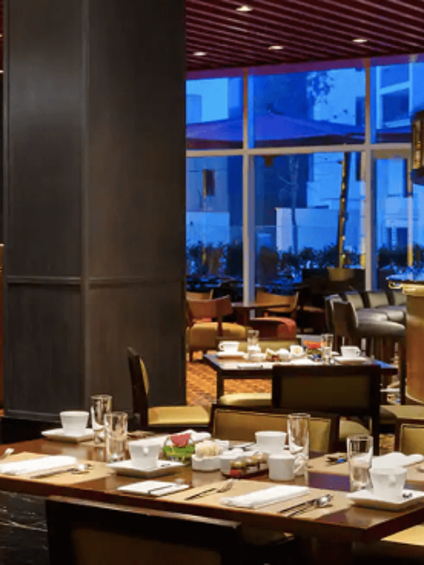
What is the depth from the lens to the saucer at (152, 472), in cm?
355.2
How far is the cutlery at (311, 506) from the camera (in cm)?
313.5
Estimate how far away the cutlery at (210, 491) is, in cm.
331.6
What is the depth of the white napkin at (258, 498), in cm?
318.0
